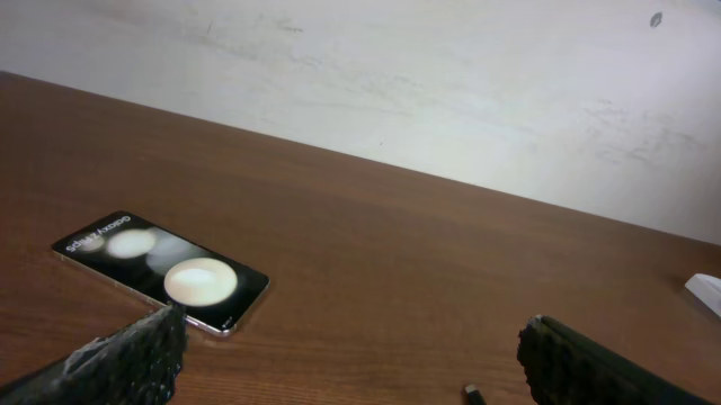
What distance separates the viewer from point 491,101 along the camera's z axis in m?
0.600

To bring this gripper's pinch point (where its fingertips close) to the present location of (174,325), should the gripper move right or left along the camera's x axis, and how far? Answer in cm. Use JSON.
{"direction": "left", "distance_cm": 4.5}

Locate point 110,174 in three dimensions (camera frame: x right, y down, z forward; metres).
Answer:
(-0.273, -0.031, 0.396)

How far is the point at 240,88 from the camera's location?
56.3 centimetres

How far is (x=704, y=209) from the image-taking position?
0.751 meters

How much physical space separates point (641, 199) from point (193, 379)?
0.840 meters

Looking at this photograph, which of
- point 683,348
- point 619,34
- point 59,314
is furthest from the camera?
point 619,34

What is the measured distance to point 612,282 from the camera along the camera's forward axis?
518 mm

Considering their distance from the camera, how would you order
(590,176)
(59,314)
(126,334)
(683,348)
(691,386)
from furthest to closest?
(590,176) → (683,348) → (691,386) → (59,314) → (126,334)

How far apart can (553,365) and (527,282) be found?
1.337 ft

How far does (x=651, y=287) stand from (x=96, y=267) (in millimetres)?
693

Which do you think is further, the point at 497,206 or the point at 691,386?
the point at 497,206

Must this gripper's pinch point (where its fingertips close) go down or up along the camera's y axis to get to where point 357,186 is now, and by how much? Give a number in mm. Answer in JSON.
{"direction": "up", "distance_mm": 59}

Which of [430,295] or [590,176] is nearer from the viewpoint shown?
[430,295]

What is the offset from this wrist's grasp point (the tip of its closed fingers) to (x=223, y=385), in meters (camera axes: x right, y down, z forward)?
(-0.091, 0.088, 0.147)

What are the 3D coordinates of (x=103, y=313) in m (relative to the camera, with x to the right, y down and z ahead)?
(-0.185, 0.079, 0.260)

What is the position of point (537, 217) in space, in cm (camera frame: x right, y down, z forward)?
(30.8, 2.5, 63.6)

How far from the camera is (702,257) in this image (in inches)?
28.08

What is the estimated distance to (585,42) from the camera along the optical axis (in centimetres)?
56.2

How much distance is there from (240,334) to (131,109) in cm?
43.5

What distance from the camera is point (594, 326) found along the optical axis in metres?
0.417

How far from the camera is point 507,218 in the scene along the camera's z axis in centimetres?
60.0

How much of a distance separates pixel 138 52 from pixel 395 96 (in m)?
0.388

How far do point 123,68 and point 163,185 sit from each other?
25.5 centimetres

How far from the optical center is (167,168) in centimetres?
44.0

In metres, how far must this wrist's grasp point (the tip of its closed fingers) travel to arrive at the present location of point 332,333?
0.224

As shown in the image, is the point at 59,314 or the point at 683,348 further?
the point at 683,348
